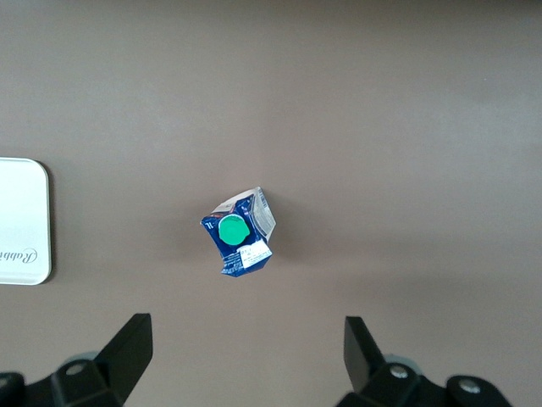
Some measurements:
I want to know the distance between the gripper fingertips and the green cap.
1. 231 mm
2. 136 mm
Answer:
1. 231 mm
